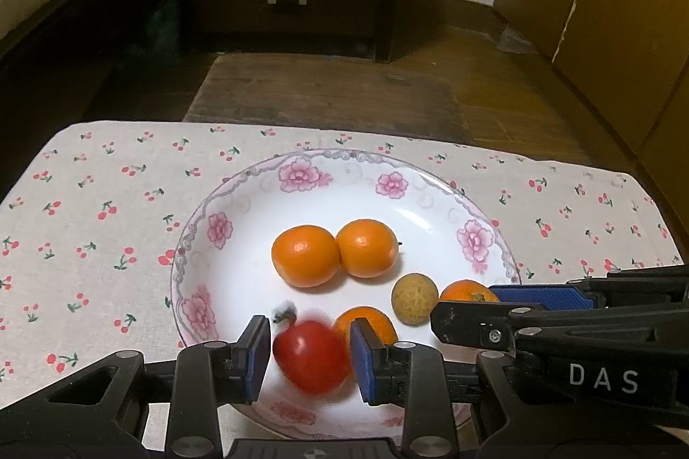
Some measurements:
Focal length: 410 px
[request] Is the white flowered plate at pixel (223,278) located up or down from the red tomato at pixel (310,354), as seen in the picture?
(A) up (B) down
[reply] A
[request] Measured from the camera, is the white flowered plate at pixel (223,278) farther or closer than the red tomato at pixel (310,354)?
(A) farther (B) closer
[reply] A
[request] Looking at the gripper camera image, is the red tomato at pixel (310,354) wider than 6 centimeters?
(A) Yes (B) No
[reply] B
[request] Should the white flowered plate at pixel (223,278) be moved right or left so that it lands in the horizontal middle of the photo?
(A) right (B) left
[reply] A
